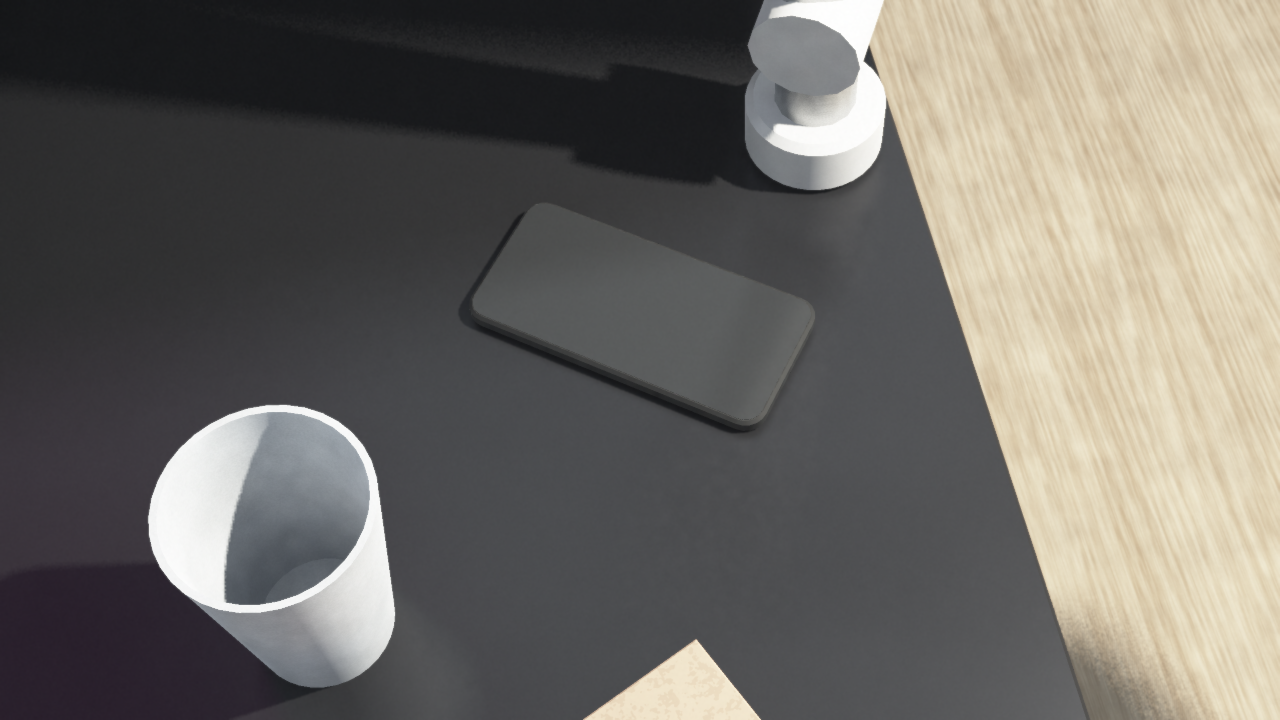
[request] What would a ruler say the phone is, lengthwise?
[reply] 0.15 meters.
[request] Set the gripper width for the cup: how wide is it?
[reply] 0.08 meters.
